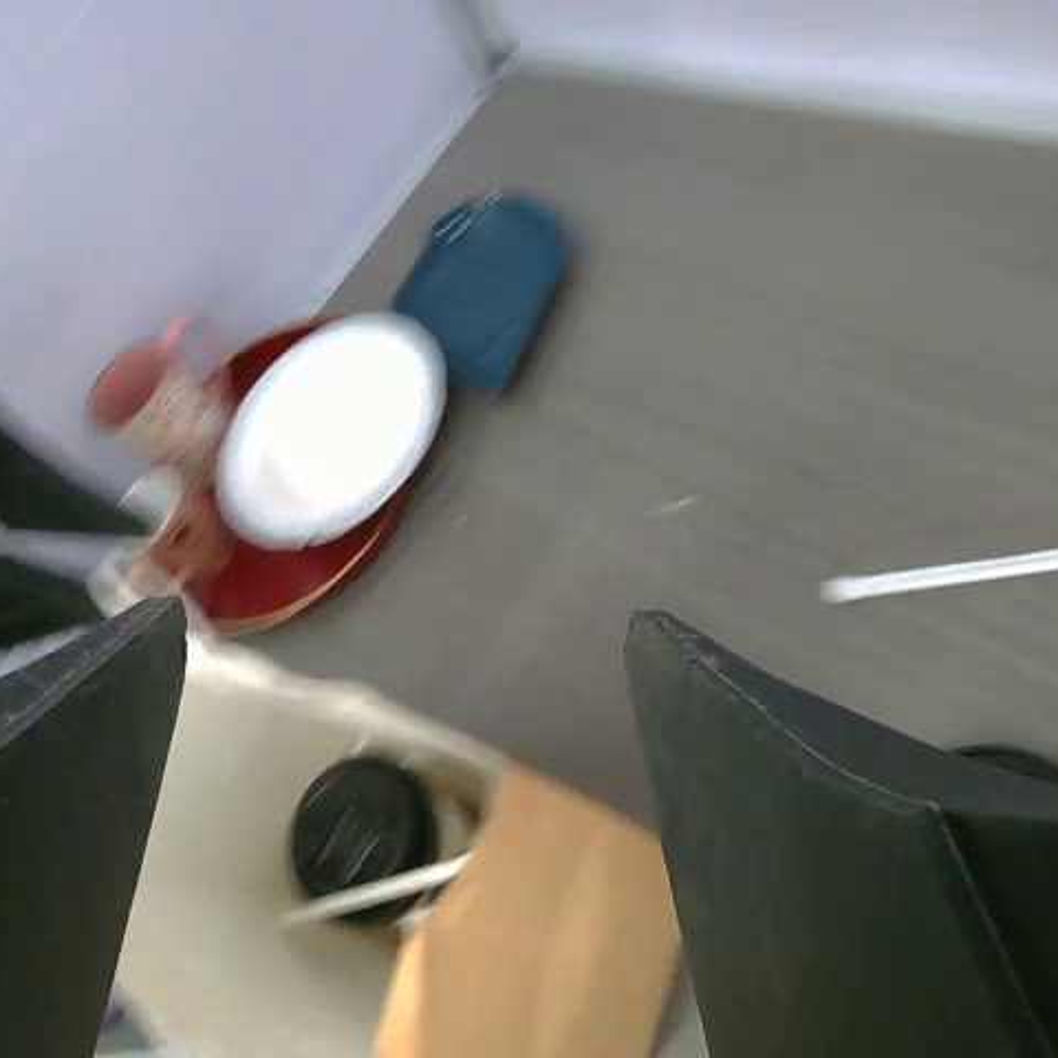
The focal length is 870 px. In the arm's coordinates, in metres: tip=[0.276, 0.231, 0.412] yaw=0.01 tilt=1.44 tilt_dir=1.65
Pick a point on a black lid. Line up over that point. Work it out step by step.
Black lid: at (362, 825)
Spot straight below the gripper: (777, 913)
Error right in the image ≈ -0.177 m
Error up in the image ≈ 0.039 m
Image right, in the arm's axes = (cos(yaw), sin(yaw)) = (cos(0.01), sin(0.01)) = (1.000, 0.010)
Image up, in the arm's axes = (-sin(yaw), cos(yaw)) = (-0.010, 1.000)
Move = error right × image right + error up × image up = -0.177 × (1.000, 0.010) + 0.039 × (-0.010, 1.000) = (-0.177, 0.037) m
Target = tip + move = (0.276, 0.231) + (-0.177, 0.037) = (0.099, 0.268) m
Length of the move = √((-0.177)² + 0.037²) = 0.181 m
Lined up before moving (within 0.02 m)? 0.181 ≥ 0.02, so no
